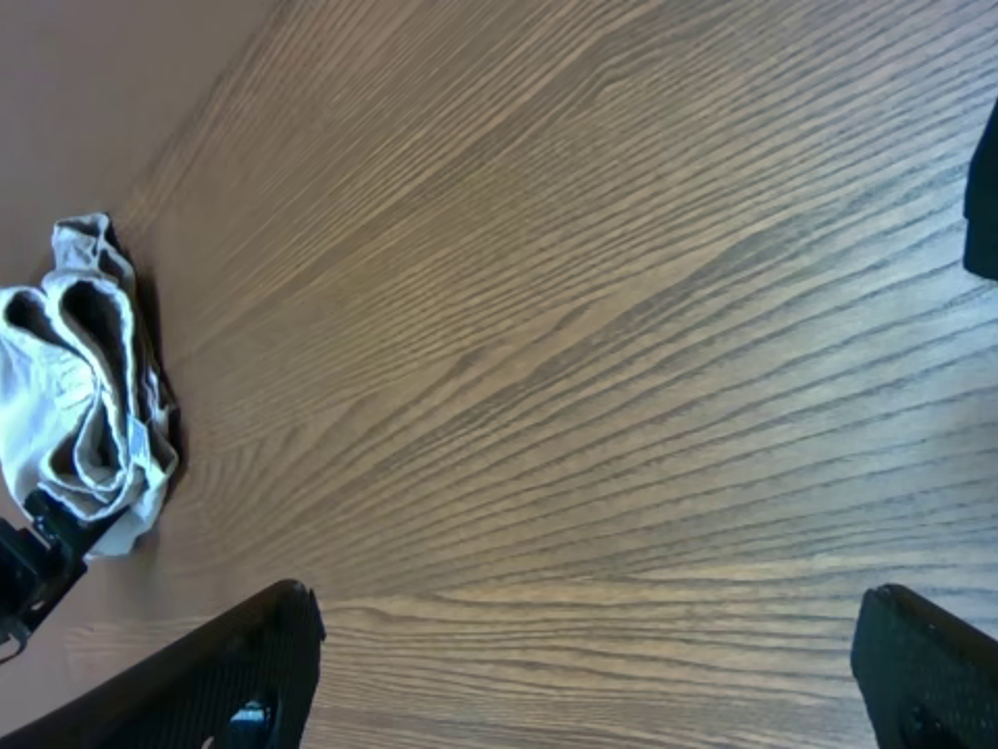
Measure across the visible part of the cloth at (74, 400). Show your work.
Physical size ≈ 25.6 cm
Edges: (40, 286), (121, 553)
Size in the image = √((121 − 40)² + (553 − 286)²) = 279 px
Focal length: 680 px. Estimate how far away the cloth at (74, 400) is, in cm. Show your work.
Distance from the camera = focal length × physical size / size in the image = 680 × 25.6 / 279 = 62.4 cm
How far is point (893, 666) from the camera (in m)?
0.084
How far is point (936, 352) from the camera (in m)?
0.215
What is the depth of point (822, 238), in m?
0.234
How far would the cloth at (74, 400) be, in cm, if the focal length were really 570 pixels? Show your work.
Distance from the camera = focal length × physical size / size in the image = 570 × 25.6 / 279 = 52.3 cm
